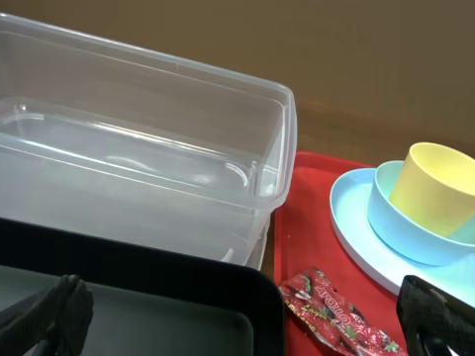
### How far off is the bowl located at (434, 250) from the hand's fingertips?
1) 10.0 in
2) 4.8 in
1

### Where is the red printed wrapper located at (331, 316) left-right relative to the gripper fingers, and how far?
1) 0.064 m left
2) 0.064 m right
2

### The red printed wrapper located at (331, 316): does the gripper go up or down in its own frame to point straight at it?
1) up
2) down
2

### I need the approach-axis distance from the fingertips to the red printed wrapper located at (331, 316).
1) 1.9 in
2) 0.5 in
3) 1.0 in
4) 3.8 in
4

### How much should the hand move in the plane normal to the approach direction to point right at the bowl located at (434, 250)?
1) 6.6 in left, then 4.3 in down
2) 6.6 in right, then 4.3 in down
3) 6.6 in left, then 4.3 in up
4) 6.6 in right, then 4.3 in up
2

